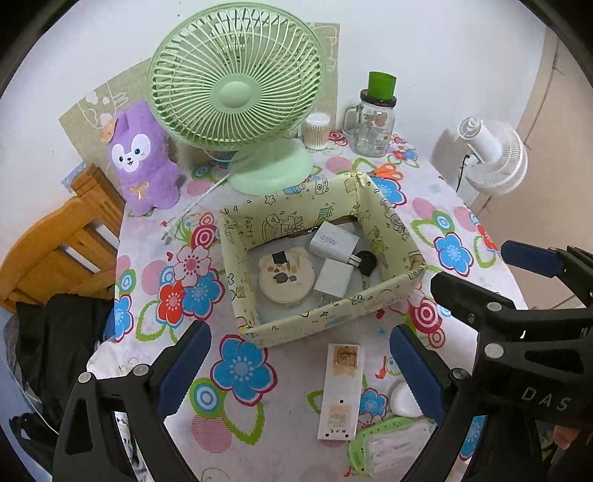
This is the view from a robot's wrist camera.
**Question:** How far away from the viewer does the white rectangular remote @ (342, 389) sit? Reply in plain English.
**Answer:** As far as I can tell, the white rectangular remote @ (342, 389) is 23 centimeters from the camera.

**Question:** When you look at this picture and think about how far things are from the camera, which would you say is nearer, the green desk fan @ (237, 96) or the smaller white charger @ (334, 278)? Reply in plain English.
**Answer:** Looking at the green desk fan @ (237, 96) and the smaller white charger @ (334, 278), the camera sits closer to the green desk fan.

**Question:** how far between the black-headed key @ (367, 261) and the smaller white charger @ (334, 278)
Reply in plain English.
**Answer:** The black-headed key @ (367, 261) and the smaller white charger @ (334, 278) are 7 centimeters apart.

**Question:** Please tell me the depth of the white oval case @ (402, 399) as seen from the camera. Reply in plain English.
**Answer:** In camera coordinates, the white oval case @ (402, 399) has a depth of 21 centimeters.

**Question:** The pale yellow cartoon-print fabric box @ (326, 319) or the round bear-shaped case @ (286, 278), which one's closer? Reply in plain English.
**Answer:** The round bear-shaped case @ (286, 278) and the pale yellow cartoon-print fabric box @ (326, 319) differ in depth, and the closer of them is the pale yellow cartoon-print fabric box.

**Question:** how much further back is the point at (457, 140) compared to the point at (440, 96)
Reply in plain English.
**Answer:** Seen from the camera, the point at (457, 140) lies further off than the point at (440, 96) by about 19 centimeters.

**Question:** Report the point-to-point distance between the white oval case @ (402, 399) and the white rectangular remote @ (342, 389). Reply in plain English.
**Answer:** The real-world distance between the white oval case @ (402, 399) and the white rectangular remote @ (342, 389) is approximately 8 centimeters.

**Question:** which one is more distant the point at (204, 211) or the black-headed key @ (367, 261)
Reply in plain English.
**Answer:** Checking the point at (204, 211) against the black-headed key @ (367, 261), the farther from the camera turns out to be the point at (204, 211).

